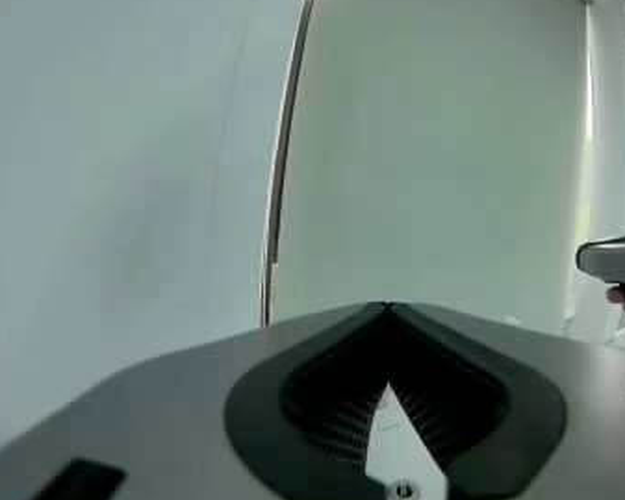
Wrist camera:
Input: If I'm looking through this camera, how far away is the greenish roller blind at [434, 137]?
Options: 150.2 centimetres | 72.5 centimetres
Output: 72.5 centimetres
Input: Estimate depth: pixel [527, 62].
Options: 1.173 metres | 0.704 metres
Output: 0.704 metres
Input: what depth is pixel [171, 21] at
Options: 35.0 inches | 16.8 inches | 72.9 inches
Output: 16.8 inches
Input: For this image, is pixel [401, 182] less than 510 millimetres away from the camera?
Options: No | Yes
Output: No
